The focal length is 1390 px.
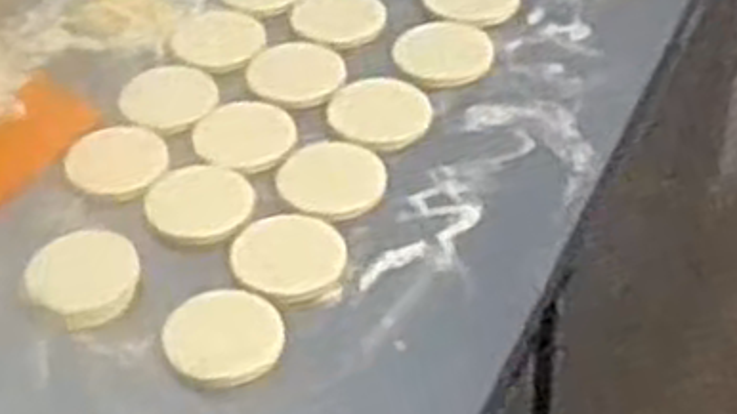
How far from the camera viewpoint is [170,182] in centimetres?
126.6

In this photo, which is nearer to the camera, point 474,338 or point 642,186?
point 474,338

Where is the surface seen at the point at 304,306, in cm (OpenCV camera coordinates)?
(-5.3, 8.2, 115.3)

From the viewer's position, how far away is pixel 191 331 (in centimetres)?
112.1

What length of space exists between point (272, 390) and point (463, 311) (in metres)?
0.17

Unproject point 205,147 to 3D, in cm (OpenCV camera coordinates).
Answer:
(-15.3, -5.5, 129.7)

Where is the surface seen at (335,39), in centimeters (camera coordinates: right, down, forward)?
(-3.4, -17.0, 140.9)

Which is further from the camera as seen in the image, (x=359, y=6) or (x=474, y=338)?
(x=359, y=6)

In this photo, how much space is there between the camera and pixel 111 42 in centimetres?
144.9

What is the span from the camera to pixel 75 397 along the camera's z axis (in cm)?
109.1

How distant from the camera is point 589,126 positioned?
1308 millimetres

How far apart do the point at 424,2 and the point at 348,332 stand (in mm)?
462

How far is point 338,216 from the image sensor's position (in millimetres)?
1237

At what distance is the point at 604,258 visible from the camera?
2.19 meters

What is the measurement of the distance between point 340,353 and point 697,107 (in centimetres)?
119.9

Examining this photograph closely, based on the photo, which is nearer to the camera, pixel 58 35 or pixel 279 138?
pixel 279 138

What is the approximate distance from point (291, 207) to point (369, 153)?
0.10 meters

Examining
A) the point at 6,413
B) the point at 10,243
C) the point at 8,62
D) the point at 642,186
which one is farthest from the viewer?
the point at 642,186

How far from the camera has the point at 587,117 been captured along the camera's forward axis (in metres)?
1.32

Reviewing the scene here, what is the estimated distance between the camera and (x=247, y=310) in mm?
1139

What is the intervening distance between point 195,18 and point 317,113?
0.701 feet

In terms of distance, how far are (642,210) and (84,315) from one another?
127.1cm

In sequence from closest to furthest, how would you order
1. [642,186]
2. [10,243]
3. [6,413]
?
[6,413] < [10,243] < [642,186]
